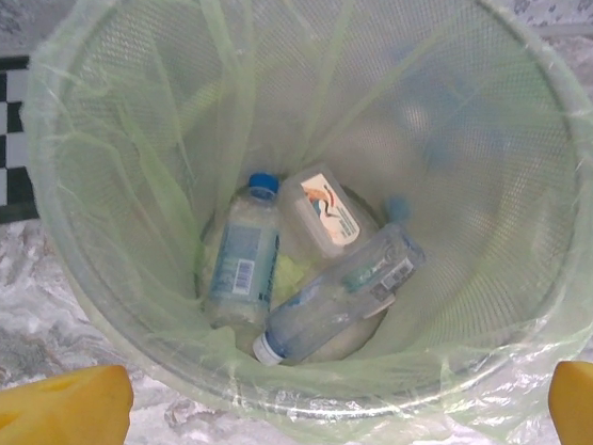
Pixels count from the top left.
the bin at (x=519, y=133) depth along approach from the jaw tips - 18.4 centimeters
sideways and up-down fingertip shift to the bin at (x=519, y=133) - 11.0 centimeters right, then 1.6 centimeters up
